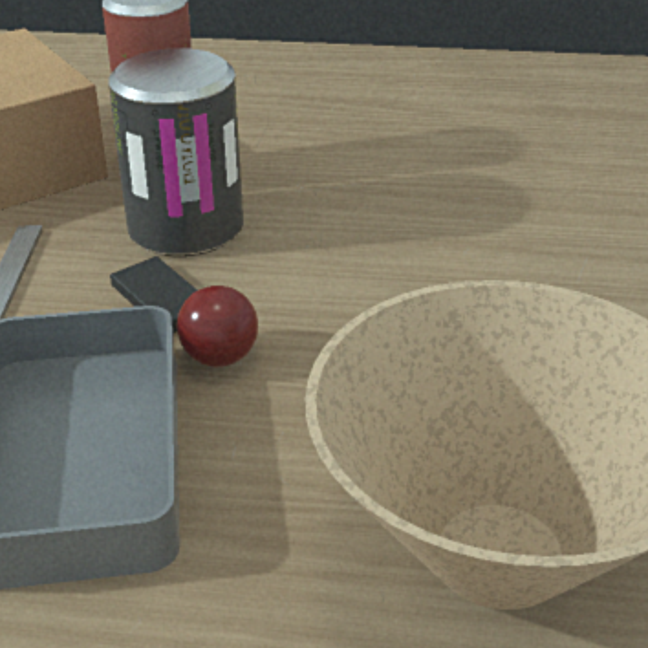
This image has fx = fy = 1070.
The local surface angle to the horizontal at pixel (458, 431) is 58 deg.
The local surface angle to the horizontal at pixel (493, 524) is 0 deg.
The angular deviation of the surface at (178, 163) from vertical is 0 deg.
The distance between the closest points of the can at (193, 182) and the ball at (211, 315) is 7.9 cm.
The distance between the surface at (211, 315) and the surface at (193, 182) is 11.4 cm.
